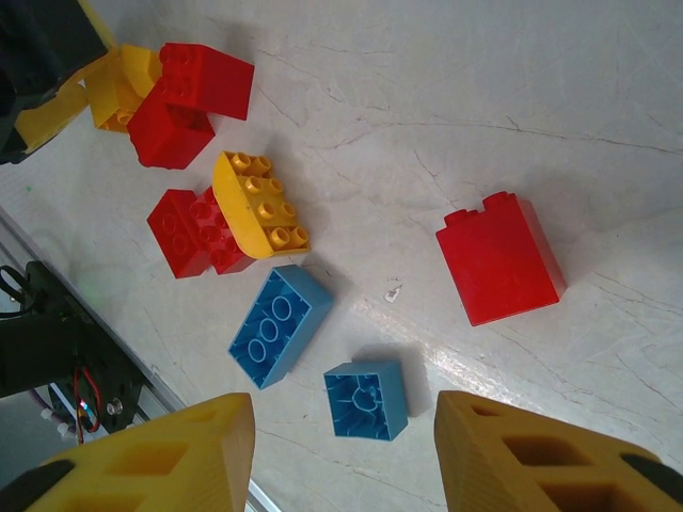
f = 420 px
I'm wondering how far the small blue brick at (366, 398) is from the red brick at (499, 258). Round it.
10 centimeters

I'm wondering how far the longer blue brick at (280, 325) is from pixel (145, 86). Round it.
17 centimeters

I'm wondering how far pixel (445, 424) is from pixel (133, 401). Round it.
33 centimeters

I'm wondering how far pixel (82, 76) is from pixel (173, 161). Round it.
7 centimeters

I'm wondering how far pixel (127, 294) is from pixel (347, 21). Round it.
27 centimeters

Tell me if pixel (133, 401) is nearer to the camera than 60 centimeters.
Yes

